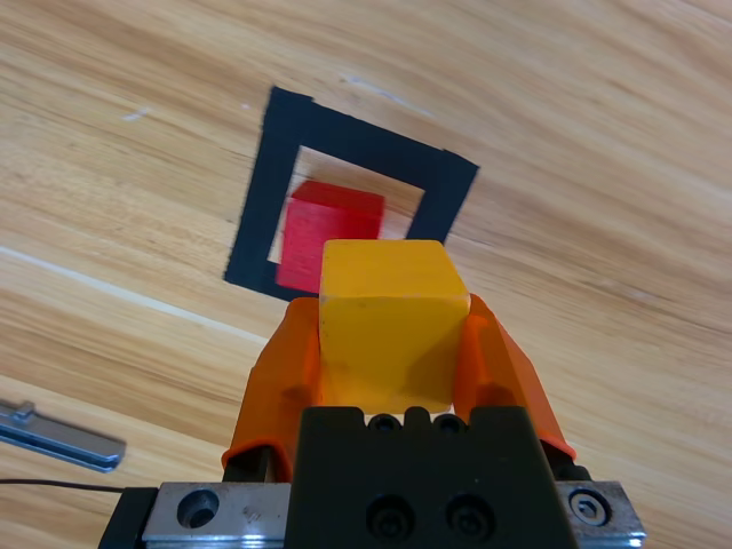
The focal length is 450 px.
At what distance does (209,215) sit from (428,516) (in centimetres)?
20.0

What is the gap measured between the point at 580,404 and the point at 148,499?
248 millimetres

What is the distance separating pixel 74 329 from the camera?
0.26 meters

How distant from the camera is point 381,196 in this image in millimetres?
218

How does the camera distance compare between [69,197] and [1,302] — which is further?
[1,302]

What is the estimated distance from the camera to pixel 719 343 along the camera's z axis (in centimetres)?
23.9

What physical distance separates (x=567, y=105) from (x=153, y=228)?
0.690 ft

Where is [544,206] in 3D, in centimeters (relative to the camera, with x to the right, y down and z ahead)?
(8.7, -3.8, 21.6)

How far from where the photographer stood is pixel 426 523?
0.06m

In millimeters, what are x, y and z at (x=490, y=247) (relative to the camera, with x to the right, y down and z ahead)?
(63, -18, 226)

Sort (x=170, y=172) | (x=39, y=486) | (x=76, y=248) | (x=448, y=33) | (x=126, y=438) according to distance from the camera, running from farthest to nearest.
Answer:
(x=39, y=486)
(x=126, y=438)
(x=76, y=248)
(x=170, y=172)
(x=448, y=33)

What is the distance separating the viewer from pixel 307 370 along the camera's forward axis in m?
0.11

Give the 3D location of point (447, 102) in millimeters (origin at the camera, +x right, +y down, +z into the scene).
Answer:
(37, -81, 200)

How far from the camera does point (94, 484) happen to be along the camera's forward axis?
317 mm

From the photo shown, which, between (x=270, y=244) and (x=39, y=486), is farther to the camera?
(x=39, y=486)

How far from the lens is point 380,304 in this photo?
0.383 feet

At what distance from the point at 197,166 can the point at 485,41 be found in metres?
0.14

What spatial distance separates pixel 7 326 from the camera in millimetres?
266

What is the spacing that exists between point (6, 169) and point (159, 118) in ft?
0.29

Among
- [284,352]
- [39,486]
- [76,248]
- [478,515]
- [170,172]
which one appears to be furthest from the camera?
[39,486]

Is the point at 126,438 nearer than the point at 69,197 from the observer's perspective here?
No

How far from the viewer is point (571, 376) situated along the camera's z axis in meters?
0.25

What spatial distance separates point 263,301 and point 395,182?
0.318 ft
